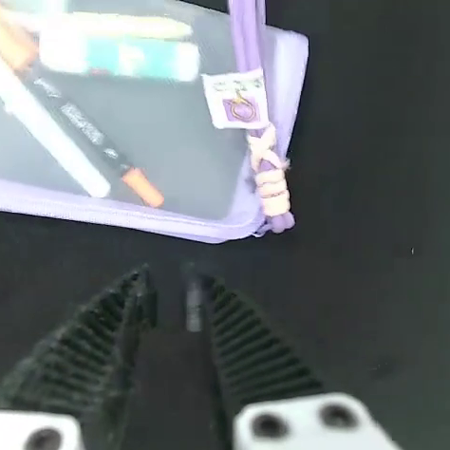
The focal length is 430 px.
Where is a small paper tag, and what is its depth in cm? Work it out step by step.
Position in the image: (235, 95)
Opposite edges: (233, 73), (238, 128)
Span in pixels = √((238 − 233)² + (128 − 73)²) = 55 px
Real span ≈ 2.8 cm
Depth = focal length × real span ÷ span in pixels = 430 × 2.8 ÷ 55 = 21.9 cm
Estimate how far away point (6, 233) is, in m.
0.236
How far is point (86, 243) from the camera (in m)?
0.247
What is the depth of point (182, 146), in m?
0.249
